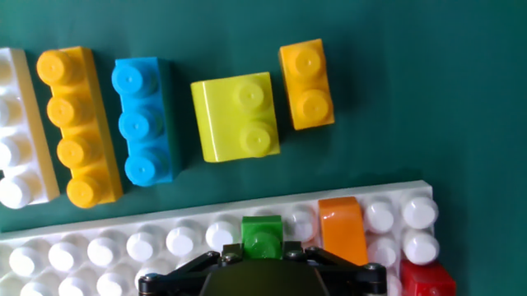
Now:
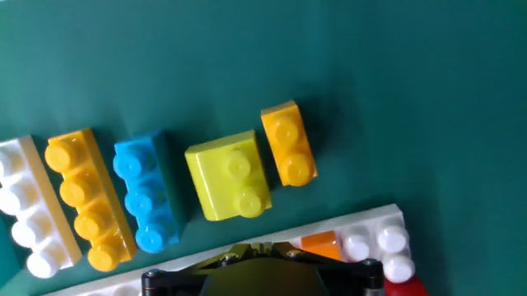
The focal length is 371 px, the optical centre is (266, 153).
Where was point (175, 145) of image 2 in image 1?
[180, 80]
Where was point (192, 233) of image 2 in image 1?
[186, 180]
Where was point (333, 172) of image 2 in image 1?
[348, 130]
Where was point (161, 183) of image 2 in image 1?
[161, 111]
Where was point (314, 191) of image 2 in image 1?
[326, 149]
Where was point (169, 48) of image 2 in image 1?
out of view
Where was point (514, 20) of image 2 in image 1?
out of view
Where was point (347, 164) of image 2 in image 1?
[365, 123]
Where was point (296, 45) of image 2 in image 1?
out of view
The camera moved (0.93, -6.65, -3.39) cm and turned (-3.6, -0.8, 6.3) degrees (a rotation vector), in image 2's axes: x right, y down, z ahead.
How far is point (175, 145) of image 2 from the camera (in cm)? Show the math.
Match in image 1: (180, 80)
Lens distortion: small
With the camera's turn undone = (180, 80) rotated by (3.6, 0.8, -6.3) degrees = (175, 66)
Disparity in y = 66 - 145 = -79 px
Pixels from centre = 66 - 153 = -87 px
Depth = (focal length * move down - pixels from centre * move ahead) / disparity = (371 * (-6.65) - (-87) * (-3.39)) / (-79) = (-2467.15 - 294.93) / (-79) = -2762.08 / (-79) = 35.0 cm
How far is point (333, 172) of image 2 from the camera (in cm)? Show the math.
Match in image 1: (348, 130)
Lens distortion: small
With the camera's turn undone = (348, 130) rotated by (3.6, 0.8, -6.3) degrees = (350, 97)
Disparity in y = 97 - 172 = -75 px
Pixels from centre = 97 - 153 = -56 px
Depth = (focal length * move down - pixels from centre * move ahead) / disparity = (371 * (-6.65) - (-56) * (-3.39)) / (-75) = (-2467.15 - 189.84) / (-75) = -2656.99 / (-75) = 35.4 cm
